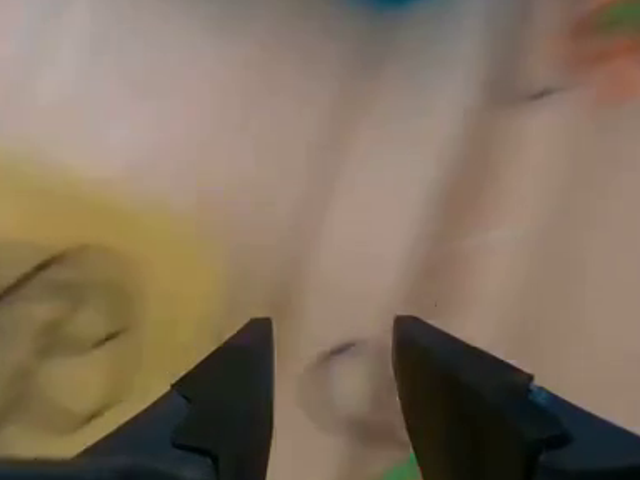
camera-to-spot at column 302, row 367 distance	203 millimeters
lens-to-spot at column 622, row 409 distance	249 millimeters
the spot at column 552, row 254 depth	237 millimeters
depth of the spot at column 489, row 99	228 millimeters
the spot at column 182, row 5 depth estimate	189 millimeters
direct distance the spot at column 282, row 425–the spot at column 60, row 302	91 millimeters
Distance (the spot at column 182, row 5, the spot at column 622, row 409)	250 millimeters
